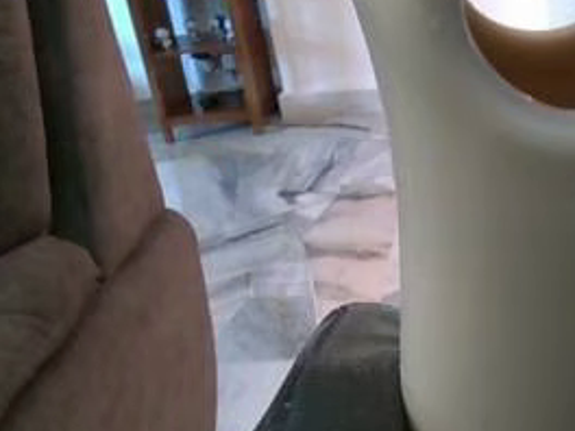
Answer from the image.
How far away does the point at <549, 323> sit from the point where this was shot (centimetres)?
Roughly 6.0 centimetres.
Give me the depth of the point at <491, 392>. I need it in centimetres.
I'd estimate 6.4 centimetres.
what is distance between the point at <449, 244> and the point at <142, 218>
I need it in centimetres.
Somewhere around 104.4 centimetres.
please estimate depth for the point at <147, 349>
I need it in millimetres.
Its depth is about 1026 millimetres.
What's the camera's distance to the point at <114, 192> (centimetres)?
Somewhere near 103.9 centimetres.
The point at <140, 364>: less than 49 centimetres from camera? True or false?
False
